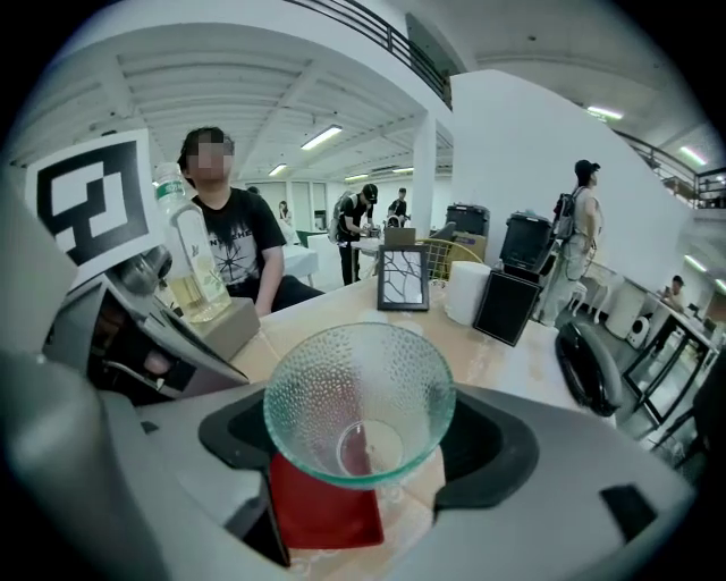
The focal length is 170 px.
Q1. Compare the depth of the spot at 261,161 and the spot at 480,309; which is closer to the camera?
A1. the spot at 480,309

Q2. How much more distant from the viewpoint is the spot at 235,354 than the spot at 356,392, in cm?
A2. 12.9cm

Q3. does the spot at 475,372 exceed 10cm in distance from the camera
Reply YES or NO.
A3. YES

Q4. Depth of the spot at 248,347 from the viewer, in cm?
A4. 25.3cm

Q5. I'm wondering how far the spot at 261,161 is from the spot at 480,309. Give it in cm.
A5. 503.3cm

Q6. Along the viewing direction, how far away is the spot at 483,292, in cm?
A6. 26.7cm

